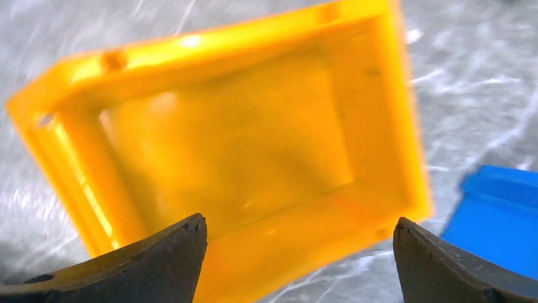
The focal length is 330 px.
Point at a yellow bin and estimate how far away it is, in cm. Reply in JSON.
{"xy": [241, 122], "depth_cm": 21.2}
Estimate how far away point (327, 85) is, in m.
0.225
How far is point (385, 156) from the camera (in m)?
0.192
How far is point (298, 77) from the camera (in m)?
0.219
